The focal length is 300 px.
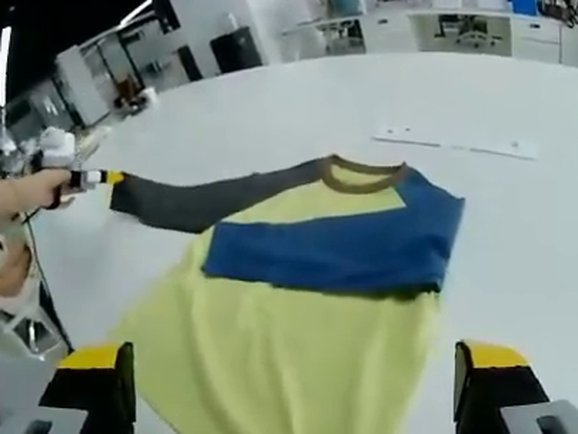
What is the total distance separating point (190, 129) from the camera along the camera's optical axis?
0.878 m

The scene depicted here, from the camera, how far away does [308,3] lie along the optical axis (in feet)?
6.992

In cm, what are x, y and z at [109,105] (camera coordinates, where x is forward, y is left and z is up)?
(535.2, 384.6, 237.1)

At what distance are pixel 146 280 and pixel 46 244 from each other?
1.769 feet

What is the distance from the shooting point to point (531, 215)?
0.288 meters

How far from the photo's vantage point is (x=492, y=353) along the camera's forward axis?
8.3 cm

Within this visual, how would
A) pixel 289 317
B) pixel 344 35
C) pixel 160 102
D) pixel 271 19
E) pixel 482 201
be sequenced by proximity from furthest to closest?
pixel 344 35 → pixel 271 19 → pixel 160 102 → pixel 482 201 → pixel 289 317

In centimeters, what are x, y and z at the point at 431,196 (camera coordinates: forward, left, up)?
(36.5, -18.5, 2.6)

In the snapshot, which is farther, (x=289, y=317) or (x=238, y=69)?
(x=238, y=69)

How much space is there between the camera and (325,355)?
26.2 centimetres

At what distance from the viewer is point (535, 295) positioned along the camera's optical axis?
0.222 m

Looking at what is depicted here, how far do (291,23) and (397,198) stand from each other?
2.654m

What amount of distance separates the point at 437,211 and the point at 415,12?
215.5cm

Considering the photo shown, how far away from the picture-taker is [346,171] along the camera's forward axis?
459mm

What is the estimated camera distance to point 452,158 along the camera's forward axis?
1.356 feet

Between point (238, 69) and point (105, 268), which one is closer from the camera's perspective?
point (105, 268)

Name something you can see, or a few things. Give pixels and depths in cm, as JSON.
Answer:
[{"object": "brown collar", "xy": [359, 171], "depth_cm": 45.0}, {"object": "thin white strip", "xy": [457, 141], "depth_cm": 44.0}, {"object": "yellow long-sleeve shirt", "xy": [285, 355], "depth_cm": 27.3}]

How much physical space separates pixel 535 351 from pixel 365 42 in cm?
242.4
